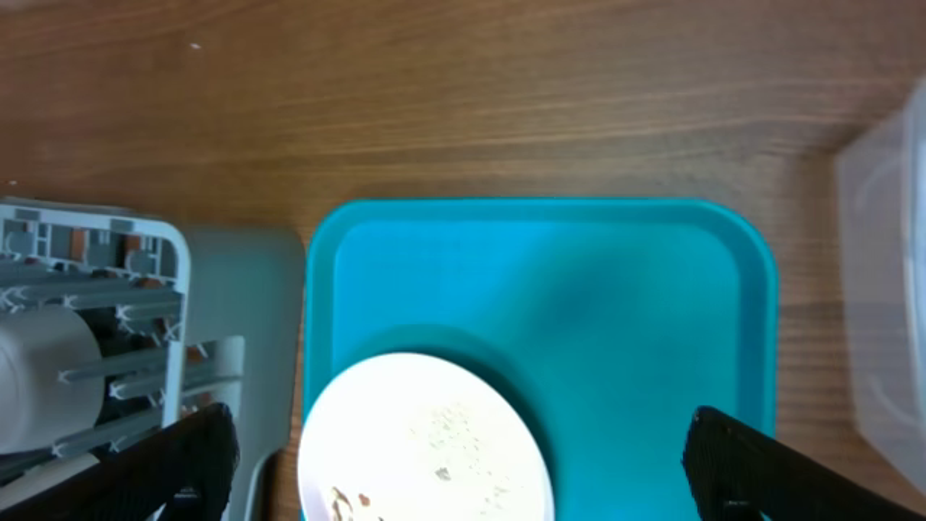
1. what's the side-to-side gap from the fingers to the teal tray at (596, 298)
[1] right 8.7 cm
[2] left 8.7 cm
1
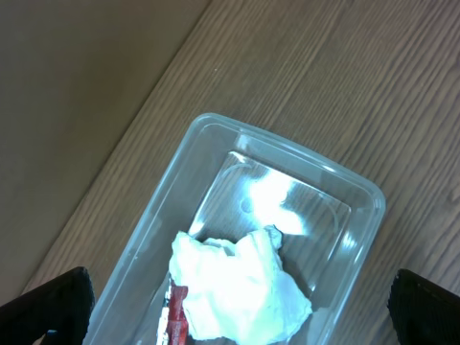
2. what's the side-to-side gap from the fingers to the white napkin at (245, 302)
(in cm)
right 0.5 cm
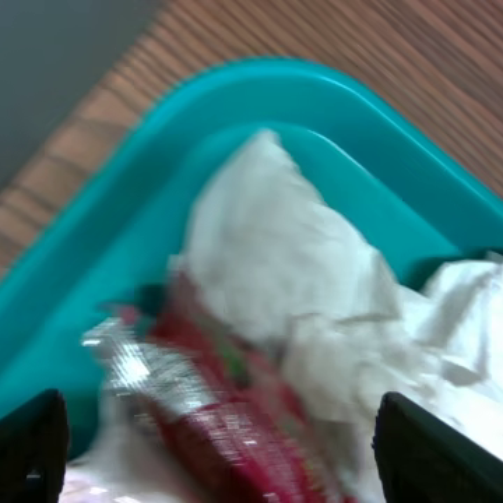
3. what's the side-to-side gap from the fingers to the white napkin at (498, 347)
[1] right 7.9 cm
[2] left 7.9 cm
1
